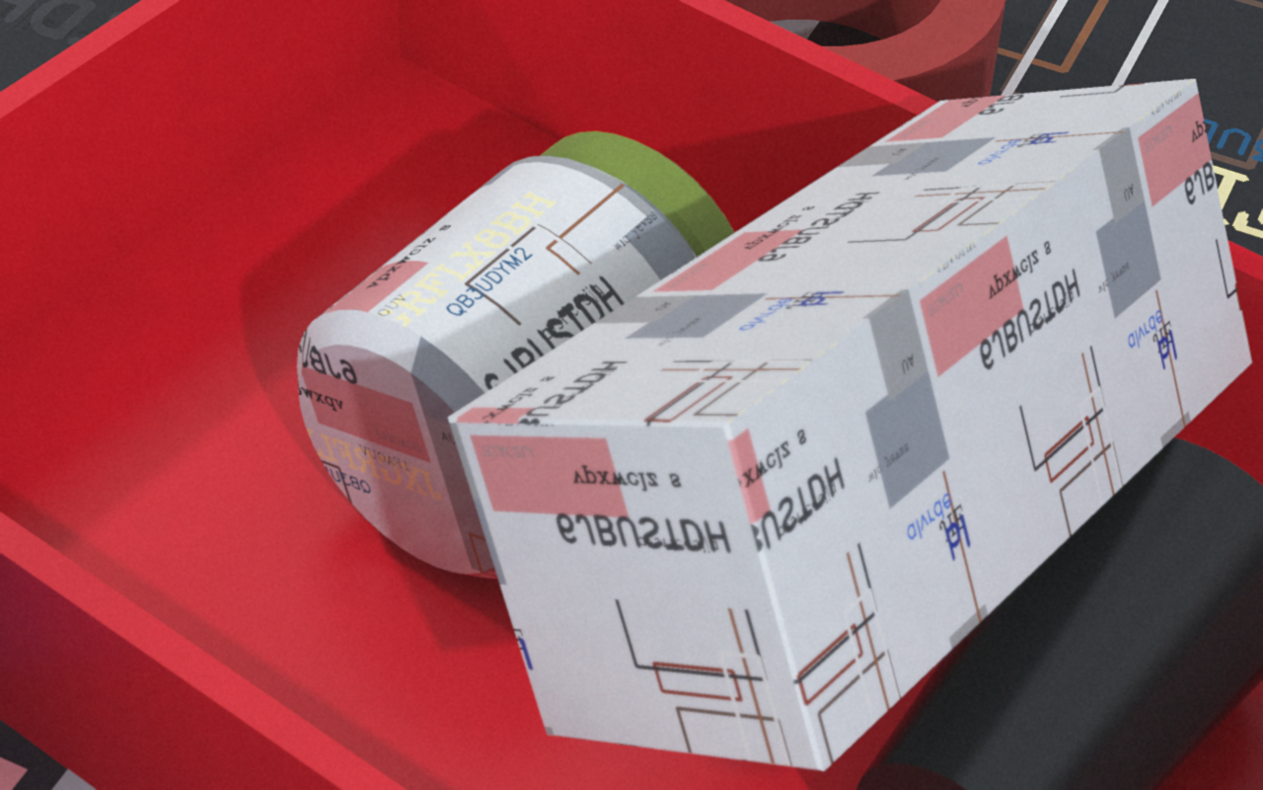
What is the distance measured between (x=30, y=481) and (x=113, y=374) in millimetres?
43

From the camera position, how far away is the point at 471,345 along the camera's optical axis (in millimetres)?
570

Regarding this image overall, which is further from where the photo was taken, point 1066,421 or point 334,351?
point 334,351

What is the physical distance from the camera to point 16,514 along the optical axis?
633mm

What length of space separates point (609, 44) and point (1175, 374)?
211 mm

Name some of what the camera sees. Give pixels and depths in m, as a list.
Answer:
- box [855, 423]: 0.473 m

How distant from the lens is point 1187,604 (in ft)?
1.785

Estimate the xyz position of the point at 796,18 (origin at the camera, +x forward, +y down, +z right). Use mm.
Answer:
(792, -122, 54)

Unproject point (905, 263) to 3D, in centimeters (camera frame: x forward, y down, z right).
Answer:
(50.3, -2.7, 5.6)

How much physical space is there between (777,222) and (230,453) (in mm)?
176

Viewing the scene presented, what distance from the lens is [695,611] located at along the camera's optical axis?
1.535 ft

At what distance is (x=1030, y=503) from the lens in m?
0.522

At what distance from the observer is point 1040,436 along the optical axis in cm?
52.5

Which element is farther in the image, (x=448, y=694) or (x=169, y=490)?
(x=169, y=490)

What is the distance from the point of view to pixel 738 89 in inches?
26.76

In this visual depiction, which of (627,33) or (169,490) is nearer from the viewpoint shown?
(169,490)

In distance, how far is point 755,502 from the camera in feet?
1.473

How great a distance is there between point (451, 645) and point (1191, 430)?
8.01 inches
